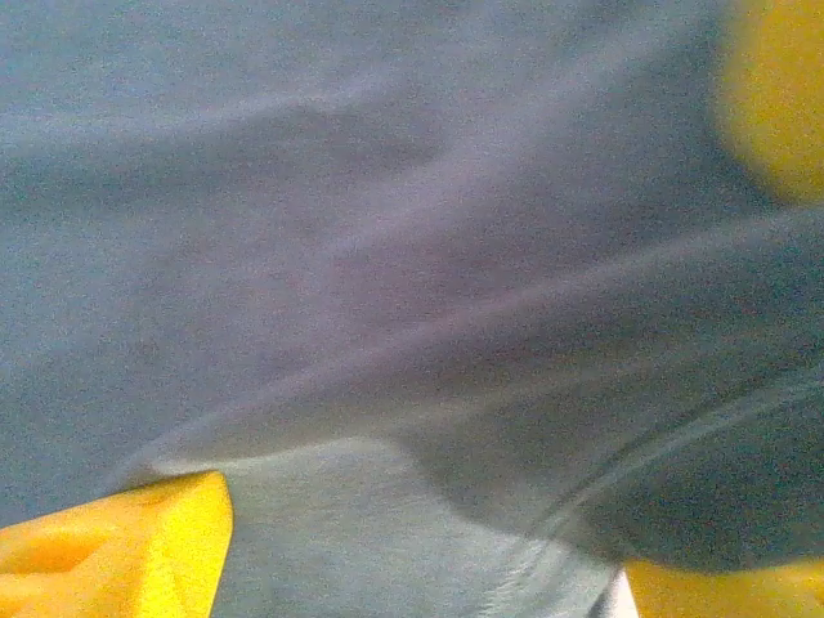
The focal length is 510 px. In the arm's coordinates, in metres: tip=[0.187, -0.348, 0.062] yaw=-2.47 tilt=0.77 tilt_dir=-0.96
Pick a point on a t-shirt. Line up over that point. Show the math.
T-shirt: at (386, 258)
Where the gripper would land: (412, 491)
Error right in the image ≈ -0.007 m
Error up in the image ≈ 0.064 m
Image right, in the arm's axes = (cos(yaw), sin(yaw)) = (cos(-2.47), sin(-2.47)) = (-0.783, -0.622)
Image up, in the arm's axes = (-sin(yaw), cos(yaw)) = (0.622, -0.783)
Move = error right × image right + error up × image up = -0.007 × (-0.783, -0.622) + 0.064 × (0.622, -0.783) = (0.045, -0.046) m
Goal = tip + move = (0.187, -0.348) + (0.045, -0.046) = (0.232, -0.394) m
Length of the move = √(0.045² + (-0.046)²) = 0.064 m
Lined up to begin with (within 0.02 m)? 0.064 ≥ 0.02, so no
